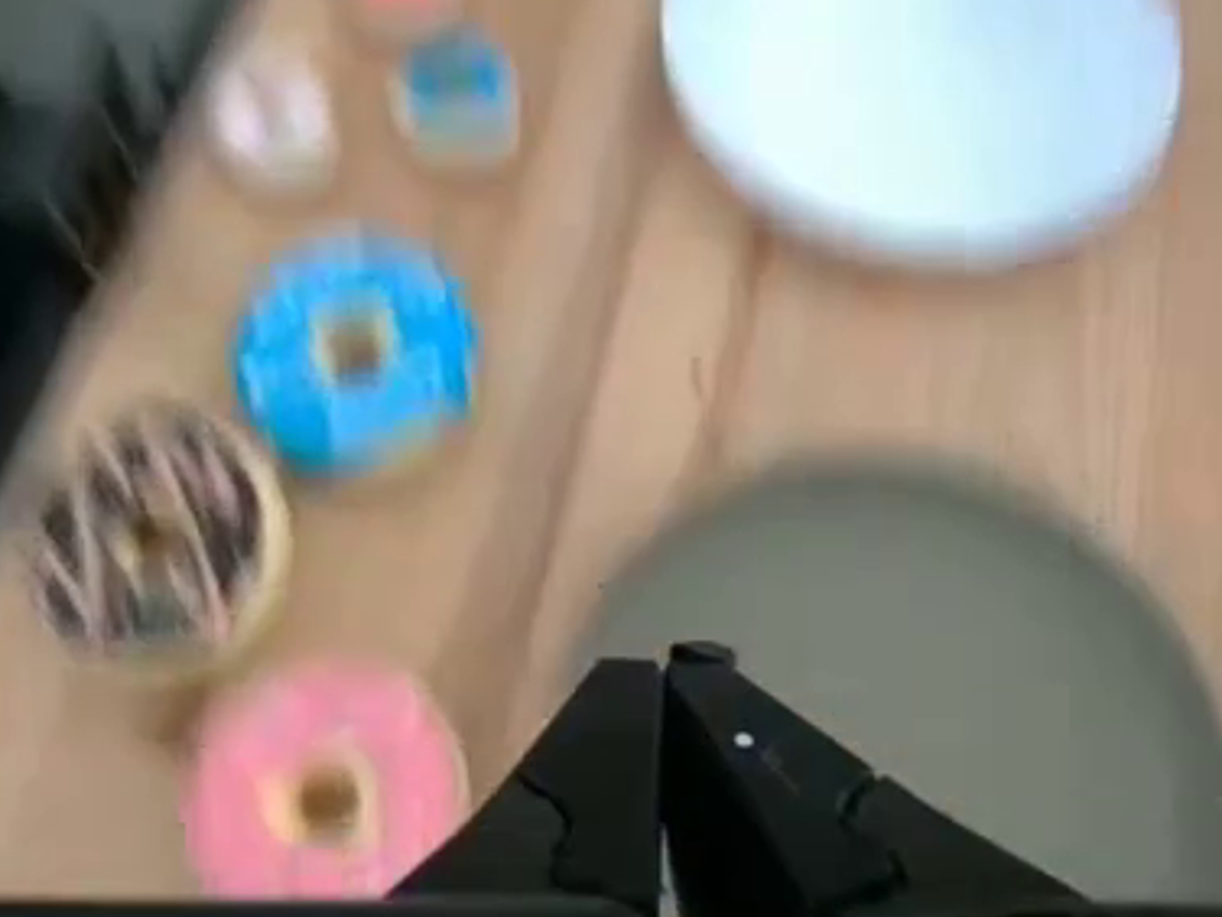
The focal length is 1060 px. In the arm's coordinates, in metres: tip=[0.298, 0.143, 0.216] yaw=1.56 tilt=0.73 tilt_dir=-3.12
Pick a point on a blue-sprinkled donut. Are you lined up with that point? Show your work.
Blue-sprinkled donut: at (359, 333)
Going straight down, the gripper lands at: (608, 832)
Offset right in the image: about -0.079 m
Offset up in the image: about 0.151 m
Image right, in the arm's axes = (cos(yaw), sin(yaw)) = (cos(1.56), sin(1.56)) = (0.011, 1.000)
Image up, in the arm's axes = (-sin(yaw), cos(yaw)) = (-1.000, 0.011)
Move = offset right * image right + offset up * image up = -0.079 * (0.011, 1.000) + 0.151 * (-1.000, 0.011) = (-0.152, -0.077) m
Target = tip + move = (0.298, 0.143) + (-0.152, -0.077) = (0.146, 0.066) m
Distance to move = sqrt((-0.152)^2 + (-0.077)^2) = 0.170 m
Lined up (within 0.02 m)? 0.170 >= 0.02, so no
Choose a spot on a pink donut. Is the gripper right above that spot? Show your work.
Pink donut: at (329, 795)
Going straight down, the gripper lands at: (608, 832)
Offset right in the image: about -0.078 m
Offset up in the image: about 0.008 m
Image right, in the arm's axes = (cos(yaw), sin(yaw)) = (cos(1.56), sin(1.56)) = (0.011, 1.000)
Image up, in the arm's axes = (-sin(yaw), cos(yaw)) = (-1.000, 0.011)
Move = offset right * image right + offset up * image up = -0.078 * (0.011, 1.000) + 0.008 * (-1.000, 0.011) = (-0.009, -0.078) m
Target = tip + move = (0.298, 0.143) + (-0.009, -0.078) = (0.289, 0.065) m
Distance to move = sqrt((-0.009)^2 + (-0.078)^2) = 0.079 m
Lined up (within 0.02 m)? 0.079 >= 0.02, so no
